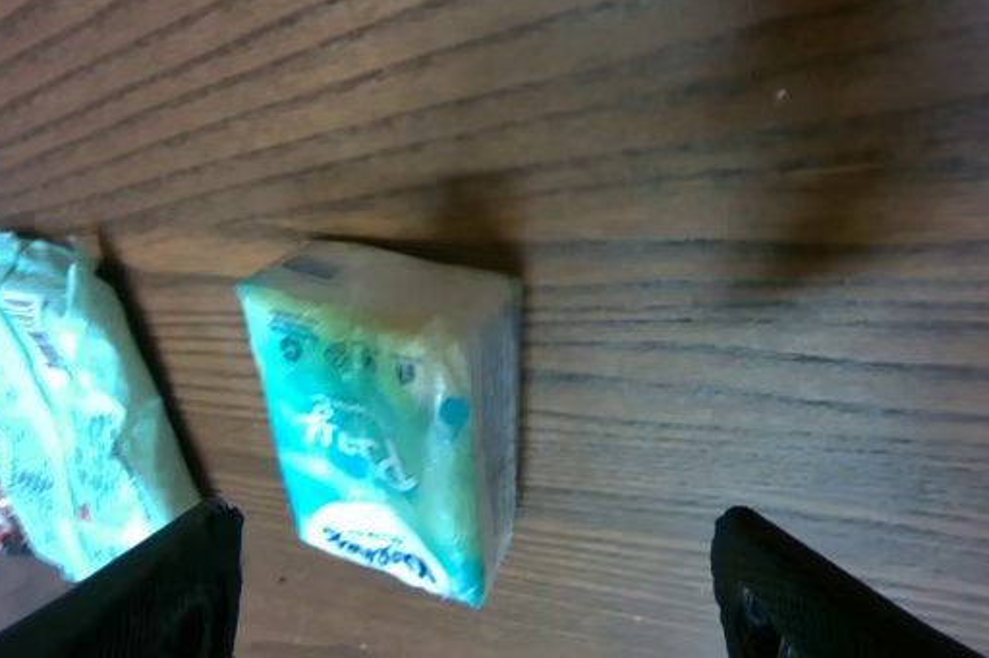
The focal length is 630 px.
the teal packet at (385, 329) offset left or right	Left by 0.02 m.
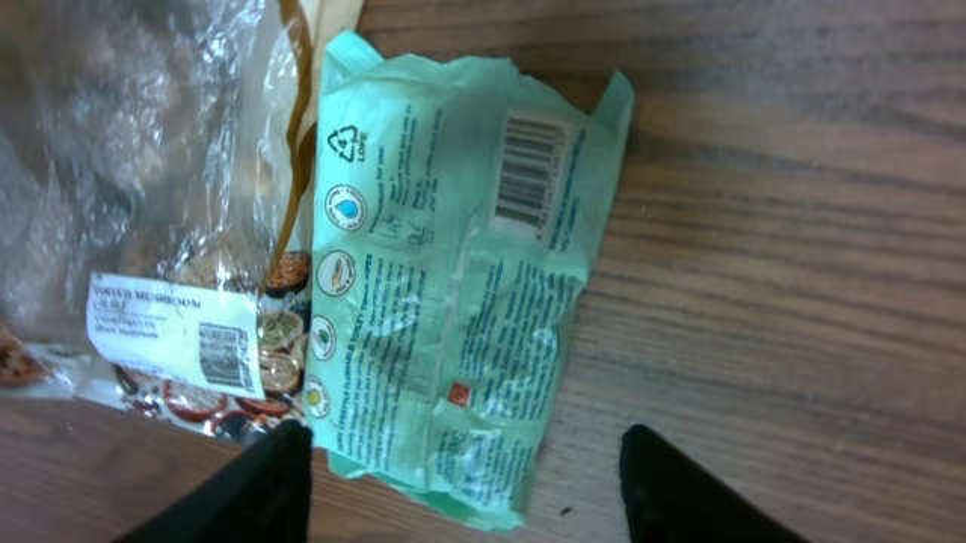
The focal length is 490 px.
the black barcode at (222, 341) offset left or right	Left by 0.08 m.
